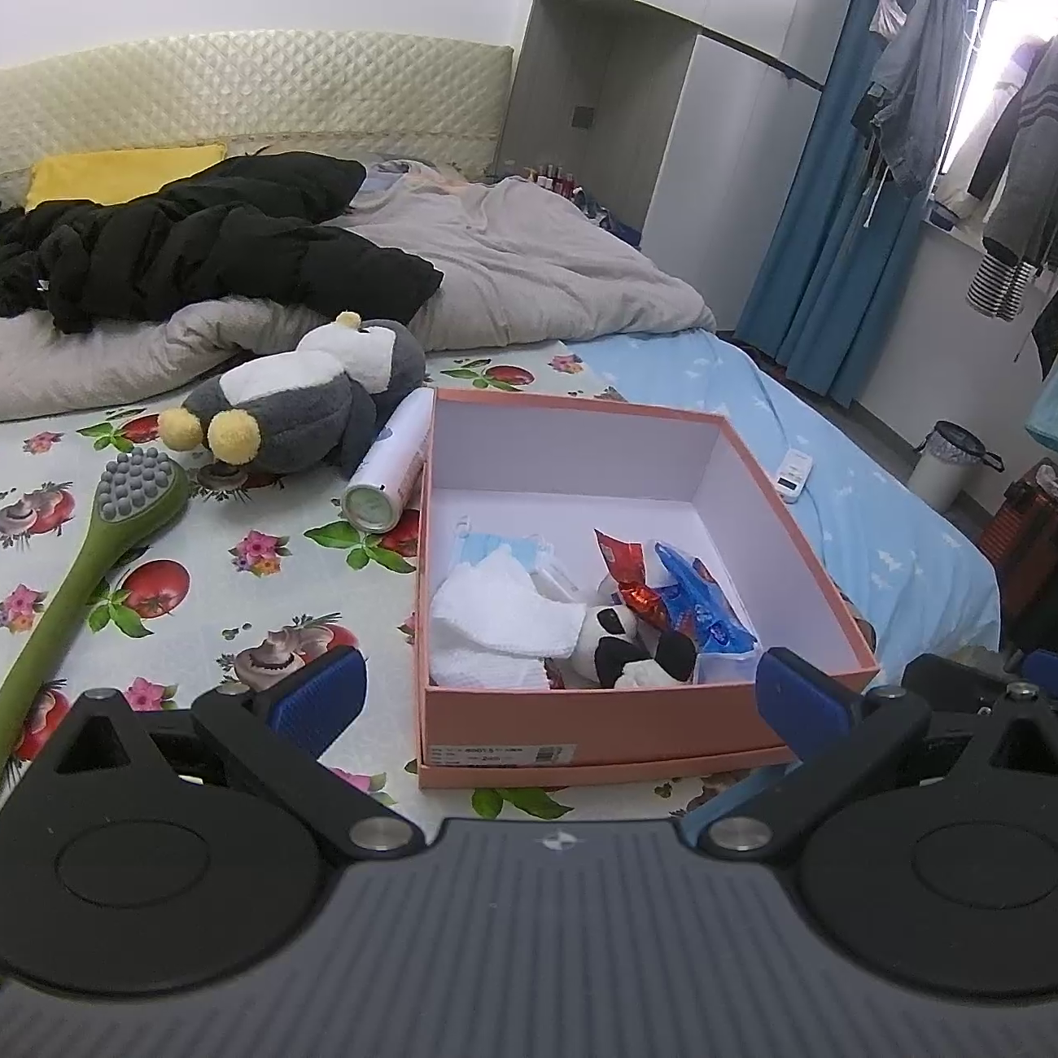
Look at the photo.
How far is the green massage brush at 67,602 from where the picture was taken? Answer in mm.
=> Estimated at 380 mm.
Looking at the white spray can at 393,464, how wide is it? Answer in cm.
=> 5.7 cm, roughly.
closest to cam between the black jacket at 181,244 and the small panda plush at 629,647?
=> The nearer one is the small panda plush.
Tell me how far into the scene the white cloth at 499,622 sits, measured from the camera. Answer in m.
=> It's roughly 0.444 m from the lens.
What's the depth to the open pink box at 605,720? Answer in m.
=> I'd say 0.347 m.
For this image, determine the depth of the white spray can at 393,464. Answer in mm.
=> I'd estimate 566 mm.
